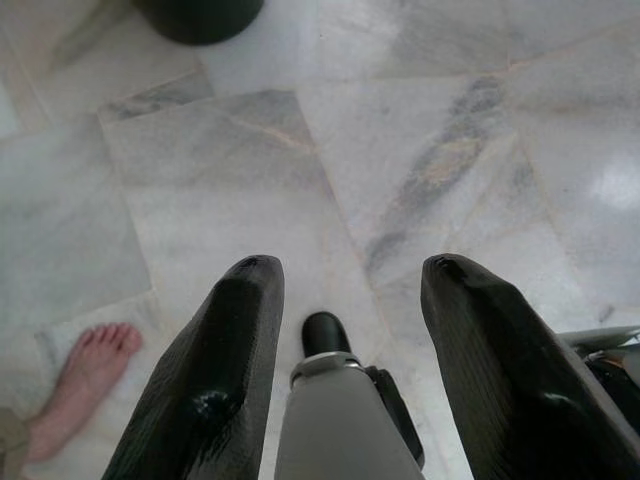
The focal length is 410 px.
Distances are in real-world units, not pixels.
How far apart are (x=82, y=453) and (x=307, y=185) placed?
54.7 cm

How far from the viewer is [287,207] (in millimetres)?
649

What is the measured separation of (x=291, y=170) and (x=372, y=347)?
1.010ft

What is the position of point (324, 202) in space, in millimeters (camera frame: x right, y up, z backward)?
(1, 61, -650)

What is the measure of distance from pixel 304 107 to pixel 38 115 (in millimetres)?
442

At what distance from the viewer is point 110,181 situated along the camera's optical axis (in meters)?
0.653

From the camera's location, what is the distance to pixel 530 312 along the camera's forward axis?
6.8cm

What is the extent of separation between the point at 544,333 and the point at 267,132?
63.6 centimetres

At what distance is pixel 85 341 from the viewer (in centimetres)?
63.0

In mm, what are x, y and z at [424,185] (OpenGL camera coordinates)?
(162, 89, -653)

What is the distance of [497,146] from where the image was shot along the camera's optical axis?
65.9cm

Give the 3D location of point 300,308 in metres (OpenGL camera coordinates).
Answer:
(-0.037, -0.106, -0.636)

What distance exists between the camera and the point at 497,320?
0.219 ft

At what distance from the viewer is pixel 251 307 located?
0.071 meters

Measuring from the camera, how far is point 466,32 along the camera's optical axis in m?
0.672

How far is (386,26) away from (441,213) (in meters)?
0.326

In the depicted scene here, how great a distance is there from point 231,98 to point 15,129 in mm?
361

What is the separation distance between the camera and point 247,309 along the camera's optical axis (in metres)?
0.070

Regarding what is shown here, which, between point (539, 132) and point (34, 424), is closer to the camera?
point (34, 424)
